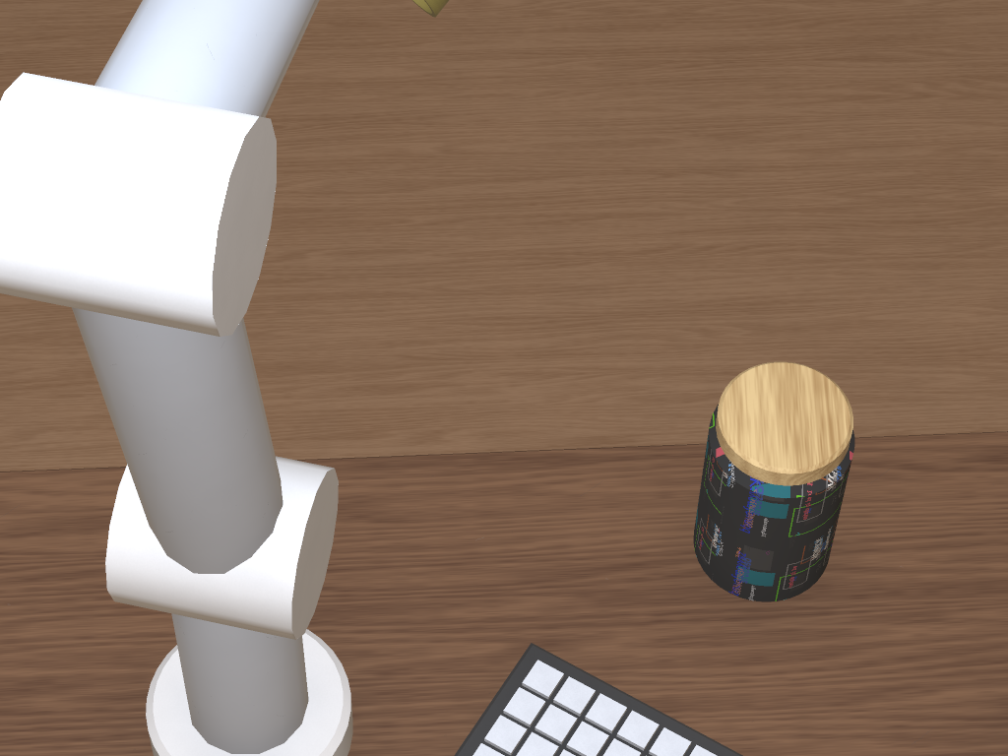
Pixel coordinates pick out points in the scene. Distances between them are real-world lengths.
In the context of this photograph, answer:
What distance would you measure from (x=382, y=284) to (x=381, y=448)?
0.195 metres

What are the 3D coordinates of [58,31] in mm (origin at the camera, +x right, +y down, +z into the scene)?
(-477, -371, 2717)

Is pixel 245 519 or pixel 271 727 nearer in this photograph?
pixel 245 519

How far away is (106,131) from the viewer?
87.1 cm

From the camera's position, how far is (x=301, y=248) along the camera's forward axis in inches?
100.48

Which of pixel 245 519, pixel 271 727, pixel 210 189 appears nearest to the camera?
pixel 210 189

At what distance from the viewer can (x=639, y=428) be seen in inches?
95.76

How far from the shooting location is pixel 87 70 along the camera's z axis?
2686 millimetres

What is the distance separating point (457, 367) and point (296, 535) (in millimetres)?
1351

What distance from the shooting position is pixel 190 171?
86.1 cm

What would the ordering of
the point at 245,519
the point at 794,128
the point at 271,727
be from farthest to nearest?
the point at 794,128 > the point at 271,727 > the point at 245,519

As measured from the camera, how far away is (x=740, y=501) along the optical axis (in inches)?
51.15

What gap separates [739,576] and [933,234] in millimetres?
1285

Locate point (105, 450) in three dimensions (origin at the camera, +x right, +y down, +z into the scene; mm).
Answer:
(-378, 69, 2409)

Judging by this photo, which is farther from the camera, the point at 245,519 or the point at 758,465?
the point at 758,465

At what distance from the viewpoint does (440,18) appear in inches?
107.74

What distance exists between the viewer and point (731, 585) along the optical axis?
1.365 meters

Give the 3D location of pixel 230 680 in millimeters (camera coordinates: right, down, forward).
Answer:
(-131, 145, 1217)

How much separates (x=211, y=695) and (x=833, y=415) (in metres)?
0.343

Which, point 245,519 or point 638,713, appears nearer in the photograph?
point 245,519

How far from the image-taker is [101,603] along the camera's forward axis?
136.9 centimetres

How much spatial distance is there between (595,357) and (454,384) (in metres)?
0.141

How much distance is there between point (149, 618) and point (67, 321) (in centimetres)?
117.1
